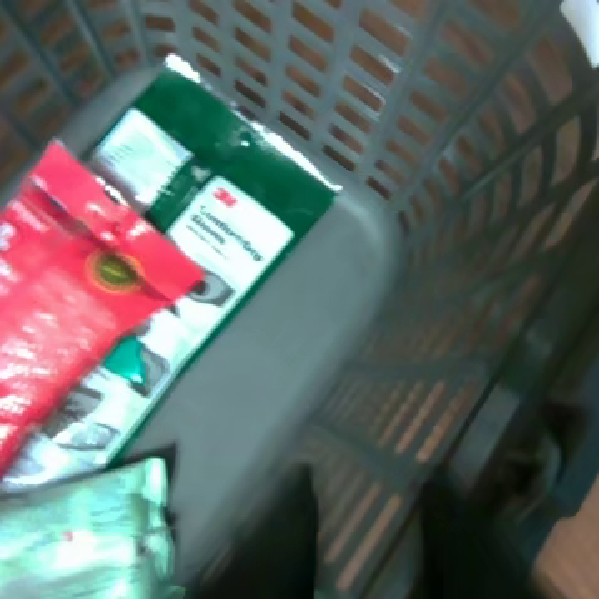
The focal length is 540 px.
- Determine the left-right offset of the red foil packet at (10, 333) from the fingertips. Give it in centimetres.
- left: 19.1 cm
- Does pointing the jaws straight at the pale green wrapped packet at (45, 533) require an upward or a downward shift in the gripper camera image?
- down
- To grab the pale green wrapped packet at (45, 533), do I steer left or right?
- left
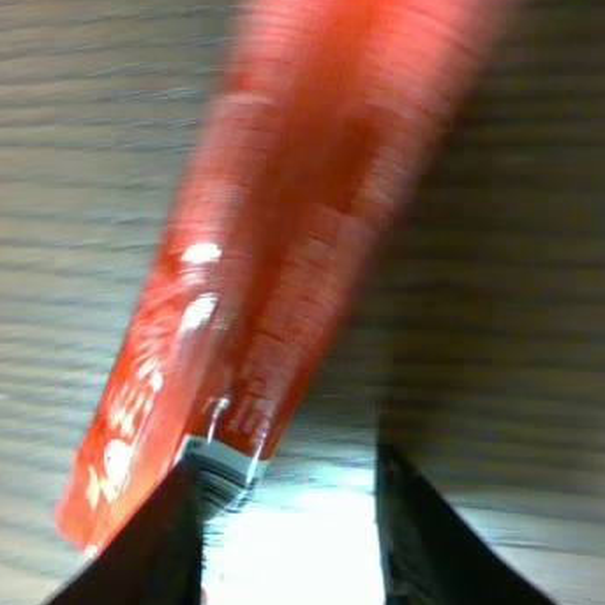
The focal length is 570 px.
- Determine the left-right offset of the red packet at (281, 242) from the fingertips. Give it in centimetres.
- right: 0.1 cm
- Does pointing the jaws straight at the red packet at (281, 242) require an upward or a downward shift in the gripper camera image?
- up
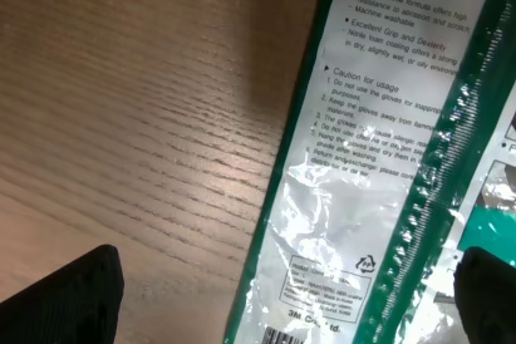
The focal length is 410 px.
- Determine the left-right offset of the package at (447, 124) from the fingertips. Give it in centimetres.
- right: 6.0 cm
